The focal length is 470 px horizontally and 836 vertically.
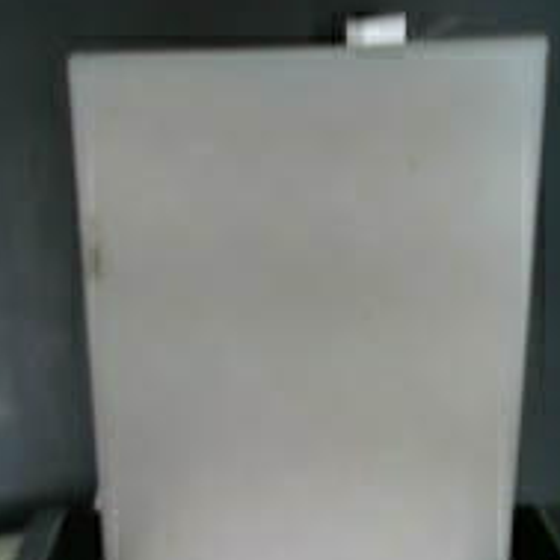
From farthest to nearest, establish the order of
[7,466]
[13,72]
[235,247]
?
[7,466]
[13,72]
[235,247]

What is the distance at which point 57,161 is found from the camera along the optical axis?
0.243 m

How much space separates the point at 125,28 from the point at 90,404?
0.121 meters

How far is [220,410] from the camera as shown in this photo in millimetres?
71

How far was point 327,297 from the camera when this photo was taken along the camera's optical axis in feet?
0.227

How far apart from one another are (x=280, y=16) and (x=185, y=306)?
195mm

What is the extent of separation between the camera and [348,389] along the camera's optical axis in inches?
2.81

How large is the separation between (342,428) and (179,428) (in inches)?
0.99

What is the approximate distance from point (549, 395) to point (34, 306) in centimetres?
31.5

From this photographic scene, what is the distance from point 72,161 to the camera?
0.801 ft

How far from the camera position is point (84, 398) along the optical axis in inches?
10.47

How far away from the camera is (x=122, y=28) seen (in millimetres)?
236

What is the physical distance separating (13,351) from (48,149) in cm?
6.8

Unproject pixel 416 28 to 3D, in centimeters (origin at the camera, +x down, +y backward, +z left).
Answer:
(-7.6, -25.7, -7.3)

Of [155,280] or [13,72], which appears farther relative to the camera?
[13,72]

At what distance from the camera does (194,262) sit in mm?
68

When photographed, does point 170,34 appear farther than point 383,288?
Yes

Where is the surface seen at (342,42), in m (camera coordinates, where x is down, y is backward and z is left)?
(-0.071, -0.253, -0.033)

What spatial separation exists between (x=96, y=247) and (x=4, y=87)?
20.8 cm

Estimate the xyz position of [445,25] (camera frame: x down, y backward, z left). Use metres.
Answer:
(-0.078, -0.259, -0.090)

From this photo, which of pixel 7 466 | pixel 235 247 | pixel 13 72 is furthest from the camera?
pixel 7 466

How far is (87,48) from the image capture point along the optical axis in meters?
0.237
